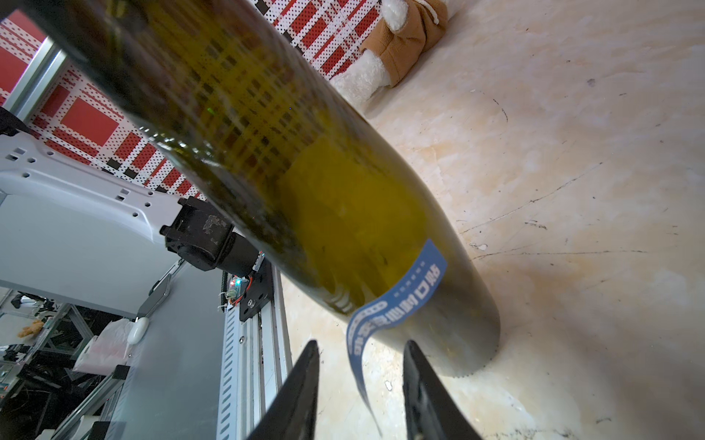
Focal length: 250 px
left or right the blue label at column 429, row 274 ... right
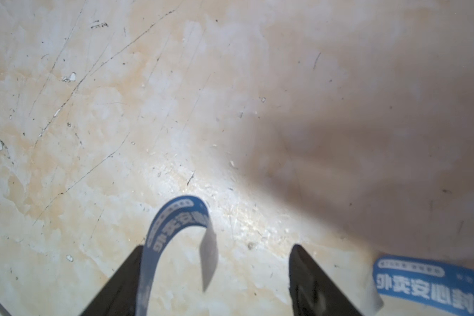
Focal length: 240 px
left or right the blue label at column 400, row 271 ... right
